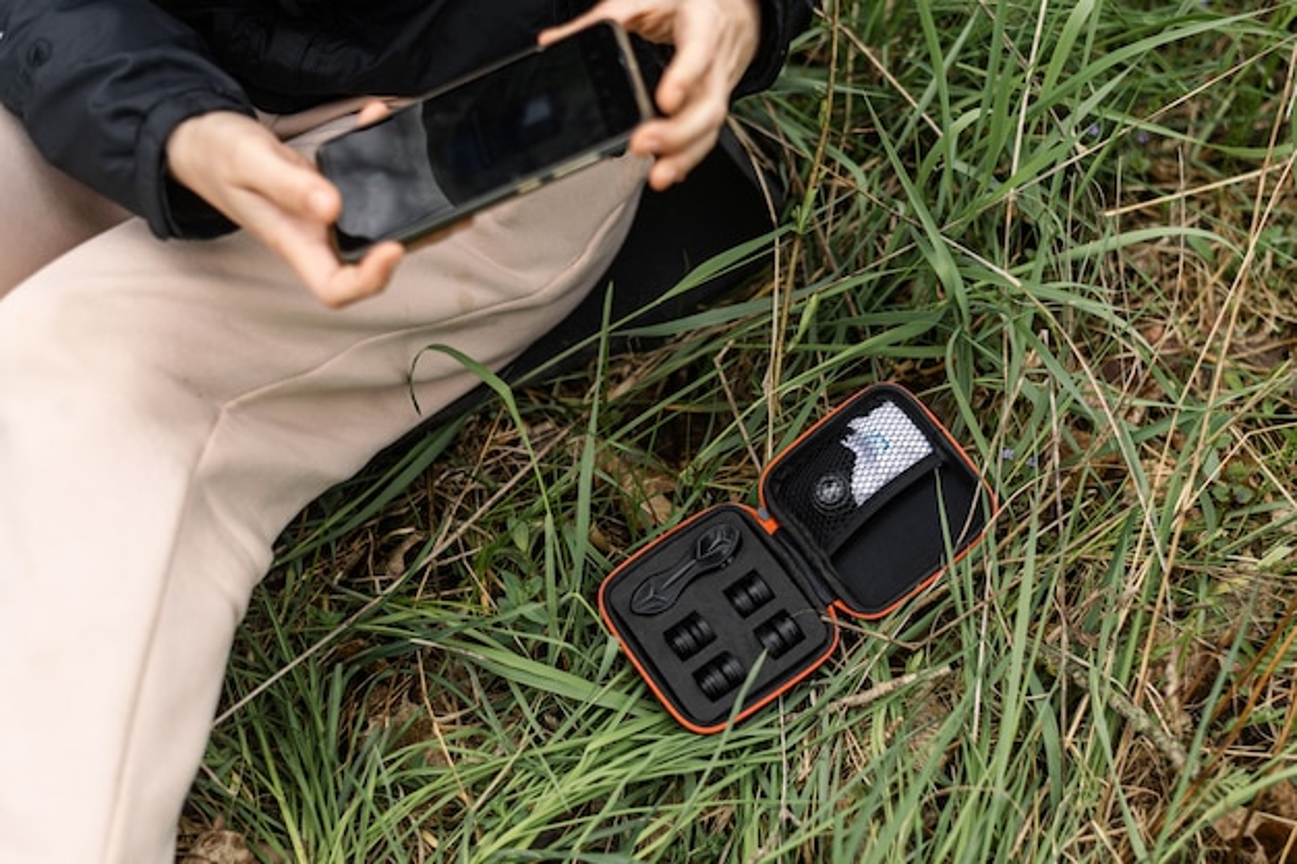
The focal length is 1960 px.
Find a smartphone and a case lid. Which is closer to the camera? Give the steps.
Smartphone: at (483, 139), depth ≈ 85.8 cm
Case lid: at (877, 500), depth ≈ 102.1 cm
Comparison: 85.8 < 102.1
Answer: smartphone
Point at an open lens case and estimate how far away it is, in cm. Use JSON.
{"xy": [798, 558], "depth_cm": 102.2}
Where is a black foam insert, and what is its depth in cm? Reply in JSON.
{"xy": [719, 620], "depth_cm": 101.4}
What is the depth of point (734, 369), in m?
1.085
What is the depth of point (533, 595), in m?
1.038
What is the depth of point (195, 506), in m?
0.891
